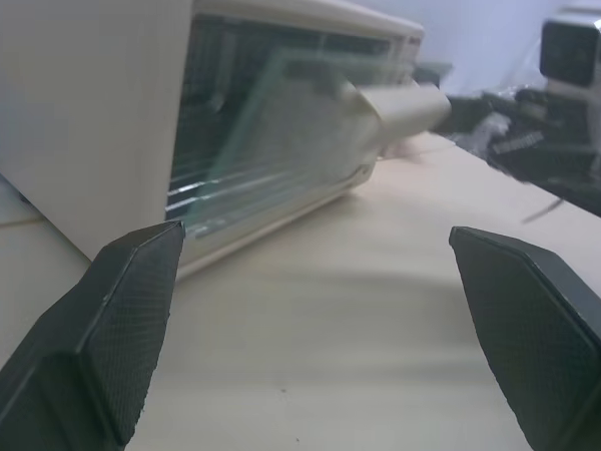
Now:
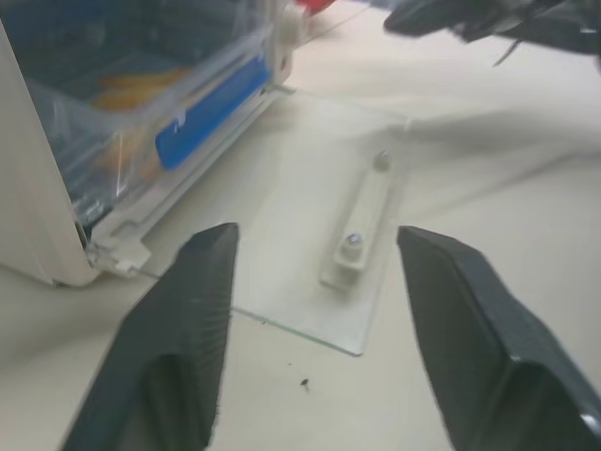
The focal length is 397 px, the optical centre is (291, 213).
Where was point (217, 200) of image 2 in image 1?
[276, 259]
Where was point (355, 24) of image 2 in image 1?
[438, 156]
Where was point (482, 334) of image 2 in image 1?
on the gripper
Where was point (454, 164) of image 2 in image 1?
hidden
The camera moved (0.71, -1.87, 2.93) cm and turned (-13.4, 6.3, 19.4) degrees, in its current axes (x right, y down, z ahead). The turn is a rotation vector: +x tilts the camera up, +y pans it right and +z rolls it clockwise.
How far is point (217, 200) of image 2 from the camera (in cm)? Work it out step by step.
Same point in image 1: (276, 259)
Lens distortion: small
Without the rotation = (276, 259) rotated by (13.4, -6.3, -19.4) degrees = (233, 177)
Parallax in y = 177 - 200 = -23 px
Pixels from centre = 177 - 213 = -36 px
Depth = (focal length × move down - pixels from centre × move ahead) / parallax = (397 × (-1.87) - (-36) × 2.93) / (-23) = (-742.39 - (-105.48)) / (-23) = -636.91 / (-23) = 27.7 cm
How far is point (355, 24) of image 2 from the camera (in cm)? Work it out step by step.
Same point in image 1: (438, 156)
Lens distortion: small
Without the rotation = (438, 156) rotated by (13.4, -6.3, -19.4) degrees = (356, 19)
Parallax in y = 19 - 24 = -5 px, too small to triangulate
Depth ≈ 58.5 cm
